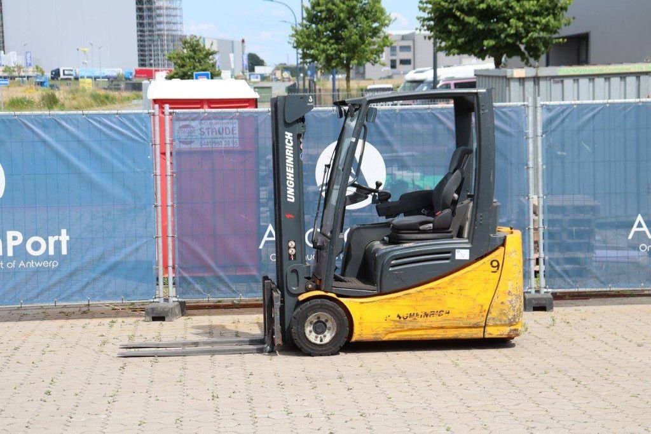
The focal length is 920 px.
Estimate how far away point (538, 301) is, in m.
10.195
